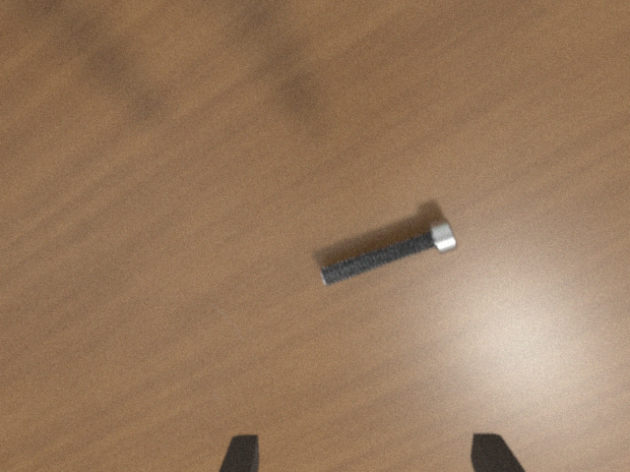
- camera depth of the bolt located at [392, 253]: 17.7 cm.
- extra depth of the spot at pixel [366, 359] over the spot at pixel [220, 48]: 3.7 cm.
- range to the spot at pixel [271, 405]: 21.3 cm.
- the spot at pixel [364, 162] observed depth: 17.6 cm.
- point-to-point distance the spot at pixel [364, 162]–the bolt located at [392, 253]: 3.4 cm.
